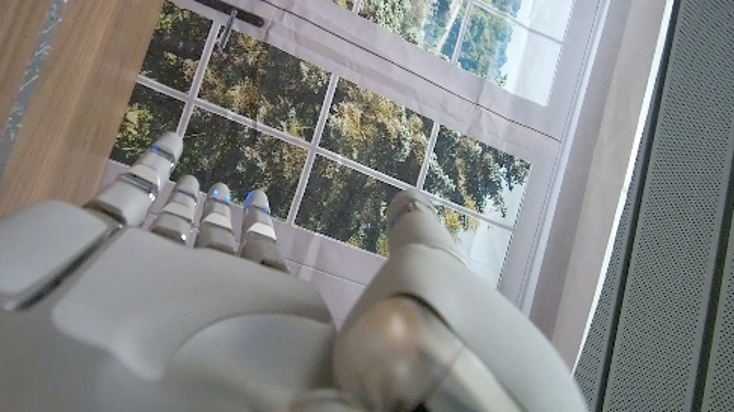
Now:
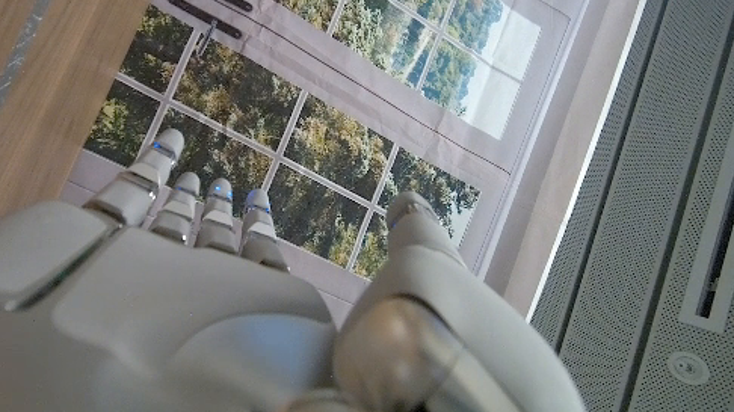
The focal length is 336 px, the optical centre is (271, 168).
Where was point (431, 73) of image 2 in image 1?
[466, 42]
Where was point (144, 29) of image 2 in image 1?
[162, 27]
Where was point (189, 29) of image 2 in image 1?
[208, 22]
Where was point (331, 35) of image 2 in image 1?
[357, 13]
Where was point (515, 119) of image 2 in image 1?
[560, 83]
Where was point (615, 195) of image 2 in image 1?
[658, 158]
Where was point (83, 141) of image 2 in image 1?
[109, 151]
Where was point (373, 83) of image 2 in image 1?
[406, 60]
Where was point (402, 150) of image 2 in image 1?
[443, 127]
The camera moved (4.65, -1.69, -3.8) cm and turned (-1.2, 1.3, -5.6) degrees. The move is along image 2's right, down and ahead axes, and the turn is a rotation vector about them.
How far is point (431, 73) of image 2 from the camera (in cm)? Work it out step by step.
In image 1: (466, 42)
Lens distortion: small, but non-square pixels can throw off triangulation
Depth ≈ 62.4 cm
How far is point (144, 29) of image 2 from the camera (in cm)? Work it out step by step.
In image 1: (162, 27)
Lens distortion: small, but non-square pixels can throw off triangulation
Depth ≈ 51.7 cm
